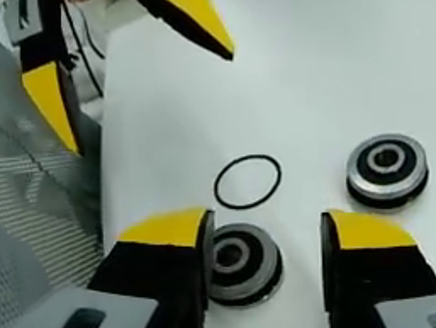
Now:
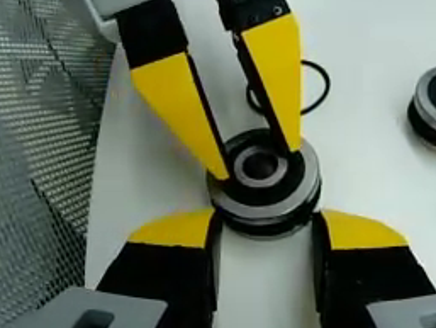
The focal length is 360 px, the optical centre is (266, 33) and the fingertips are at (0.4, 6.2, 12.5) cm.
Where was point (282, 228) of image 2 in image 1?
[252, 299]
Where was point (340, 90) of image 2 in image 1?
[289, 174]
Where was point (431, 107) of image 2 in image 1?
[362, 181]
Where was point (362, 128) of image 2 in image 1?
[309, 201]
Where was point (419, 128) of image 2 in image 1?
[357, 196]
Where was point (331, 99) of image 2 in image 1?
[283, 184]
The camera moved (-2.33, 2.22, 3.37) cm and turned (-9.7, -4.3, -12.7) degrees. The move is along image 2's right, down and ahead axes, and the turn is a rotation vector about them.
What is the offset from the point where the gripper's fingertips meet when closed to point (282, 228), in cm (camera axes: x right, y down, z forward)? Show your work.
Same point in image 1: (252, 299)
Lens distortion: too large to triangulate
Estimated depth ≈ 11.0 cm
Right of the camera ≈ 0.5 cm
Down from the camera ≈ 6.7 cm
Offset = (right, down, depth) − fingertips = (0.5, 6.7, 11.0) − (0.4, 6.2, 12.5) = (0.1, 0.5, -1.5) cm
Would closing now pinch that exact spot? yes
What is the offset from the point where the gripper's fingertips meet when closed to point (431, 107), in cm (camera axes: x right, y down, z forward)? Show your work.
Same point in image 1: (362, 181)
Lens distortion: too large to triangulate
Estimated depth ≈ 13.4 cm
Right of the camera ≈ 6.8 cm
Down from the camera ≈ 3.1 cm
Offset = (right, down, depth) − fingertips = (6.8, 3.1, 13.4) − (0.4, 6.2, 12.5) = (6.4, -3.1, 0.9) cm
Would closing now pinch that exact spot? no
